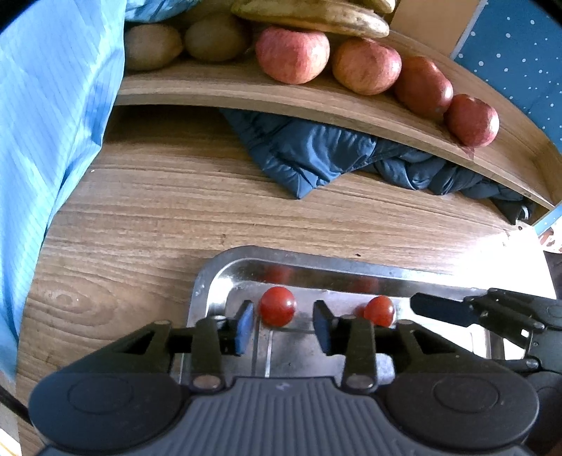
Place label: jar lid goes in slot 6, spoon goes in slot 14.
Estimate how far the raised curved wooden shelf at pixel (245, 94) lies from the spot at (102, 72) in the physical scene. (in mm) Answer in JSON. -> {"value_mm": 120}
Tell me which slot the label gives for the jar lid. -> The jar lid goes in slot 6.
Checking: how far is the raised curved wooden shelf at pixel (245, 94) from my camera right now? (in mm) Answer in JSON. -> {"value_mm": 182}
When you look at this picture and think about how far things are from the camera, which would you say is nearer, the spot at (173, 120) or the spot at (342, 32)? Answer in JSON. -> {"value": "spot at (342, 32)"}
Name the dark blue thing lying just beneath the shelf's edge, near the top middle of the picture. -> A crumpled cloth
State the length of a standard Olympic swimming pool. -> 50 metres
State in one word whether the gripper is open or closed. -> Open
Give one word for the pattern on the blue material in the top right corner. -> Dotted
